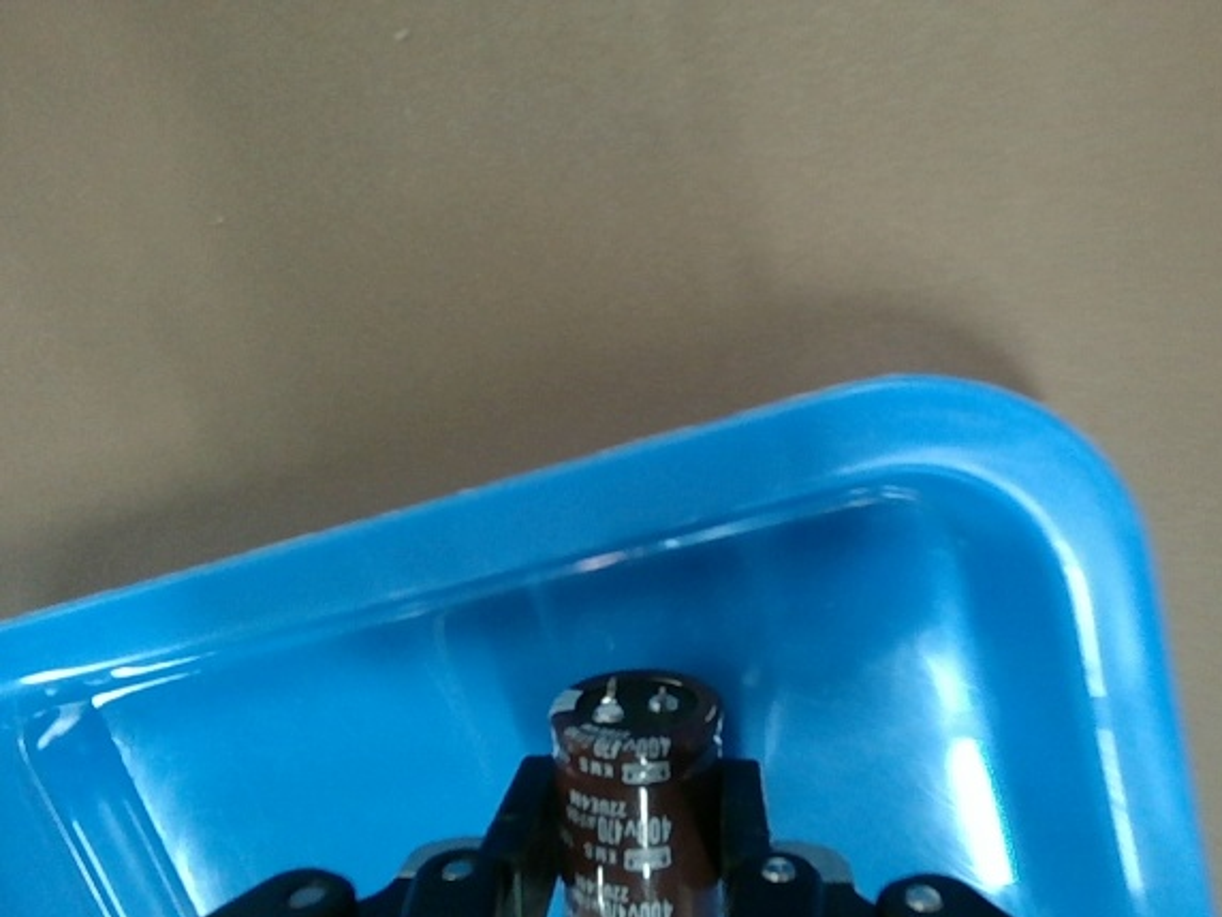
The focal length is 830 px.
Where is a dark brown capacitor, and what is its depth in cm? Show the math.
Pixel: (635, 824)
Endpoints: (562, 824), (716, 824)
Size in the image = 716 - 562 = 154 px
Actual size ≈ 2.6 cm
Distance from the camera = focal length · actual size / size in the image = 830 · 2.6 / 154 = 14.0 cm
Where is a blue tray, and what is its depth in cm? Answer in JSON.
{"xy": [1069, 642], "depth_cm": 12.9}
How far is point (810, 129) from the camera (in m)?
0.142
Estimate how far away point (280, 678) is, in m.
0.178
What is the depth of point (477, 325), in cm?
15.8
